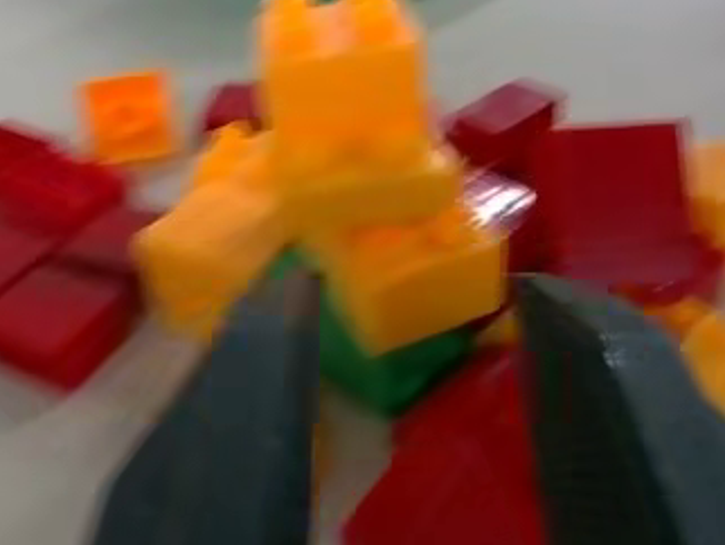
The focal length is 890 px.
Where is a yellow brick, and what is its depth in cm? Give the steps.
Pixel: (408, 282)
Endpoints: (337, 301), (503, 242)
Apparent span = sqrt((503 - 337)^2 + (301 - 242)^2) = 176 px
True span ≈ 3.7 cm
Depth = focal length * true span / apparent span = 890 * 3.7 / 176 = 18.7 cm
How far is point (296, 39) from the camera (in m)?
0.184
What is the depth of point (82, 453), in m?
0.215
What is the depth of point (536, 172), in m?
0.229
